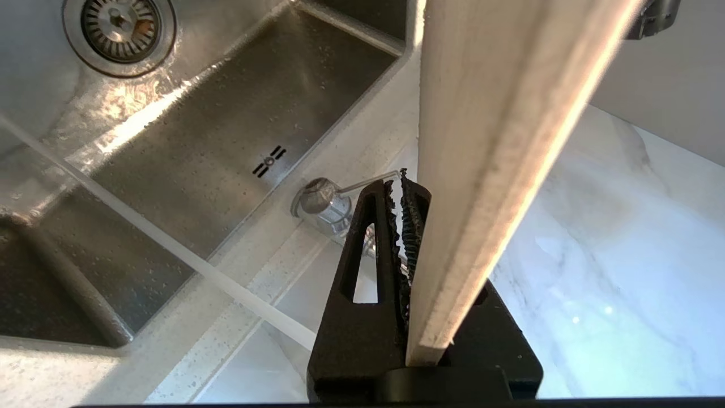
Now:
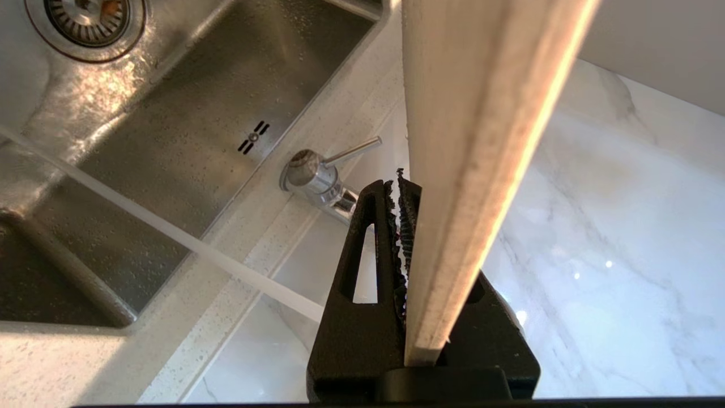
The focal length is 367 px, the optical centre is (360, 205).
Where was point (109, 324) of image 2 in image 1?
[104, 344]
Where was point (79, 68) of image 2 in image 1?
[104, 81]
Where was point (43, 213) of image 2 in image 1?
[51, 222]
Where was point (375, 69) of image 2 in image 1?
[394, 103]
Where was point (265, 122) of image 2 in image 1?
[282, 147]
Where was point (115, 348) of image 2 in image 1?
[107, 369]
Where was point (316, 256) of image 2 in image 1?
[322, 286]
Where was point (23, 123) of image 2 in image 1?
[42, 130]
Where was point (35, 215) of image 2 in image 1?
[42, 223]
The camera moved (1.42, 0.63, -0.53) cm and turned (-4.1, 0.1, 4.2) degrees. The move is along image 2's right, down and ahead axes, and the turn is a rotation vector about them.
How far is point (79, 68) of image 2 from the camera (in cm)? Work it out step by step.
Match in image 1: (104, 81)
Lens distortion: small
Corrected for the turn = (104, 81) rotated by (4.1, -0.1, -4.2) degrees = (87, 71)
Parallax in x = 87 − 79 = 8 px, too small to triangulate
Depth ≈ 41.1 cm
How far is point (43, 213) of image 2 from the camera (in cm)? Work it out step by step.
Match in image 1: (51, 222)
Lens distortion: small
Corrected for the turn = (51, 222) rotated by (4.1, -0.1, -4.2) degrees = (52, 218)
Parallax in x = 52 − 43 = 9 px, too small to triangulate
Depth ≈ 42.9 cm
